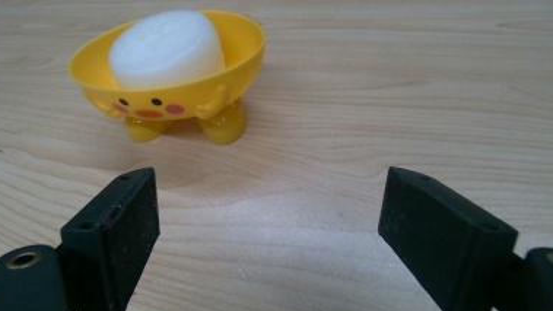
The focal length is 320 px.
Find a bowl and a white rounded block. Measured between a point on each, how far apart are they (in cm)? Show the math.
Bowl: at (200, 95), depth ~ 16.6 cm
White rounded block: at (167, 47), depth ~ 16.9 cm
Offset across the image ~ 3.3 cm
Depth offset = 16.9 - 16.6 = 0.3 cm
Total distance = sqrt(offset across the image**2 + depth offset**2) = sqrt(3.3**2 + 0.3**2) = 3.3 cm
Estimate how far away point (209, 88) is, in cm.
16.3
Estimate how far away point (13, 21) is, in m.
0.417
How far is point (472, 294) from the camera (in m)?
0.069
